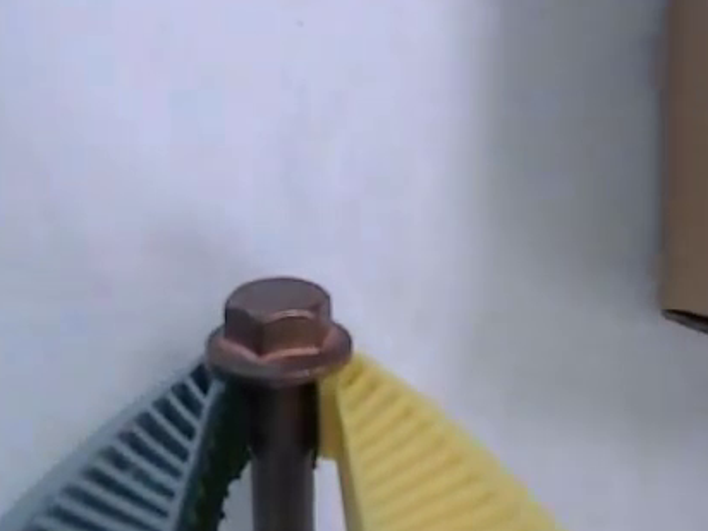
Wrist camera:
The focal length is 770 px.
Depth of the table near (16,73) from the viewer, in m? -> I'd say 0.161 meters.
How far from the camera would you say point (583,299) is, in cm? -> Around 16.5 centimeters.
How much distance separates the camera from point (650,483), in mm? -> The camera is 163 millimeters from point (650,483).
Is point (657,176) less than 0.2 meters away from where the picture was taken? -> yes
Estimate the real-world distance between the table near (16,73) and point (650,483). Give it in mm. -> 156 millimeters
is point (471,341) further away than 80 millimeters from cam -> yes
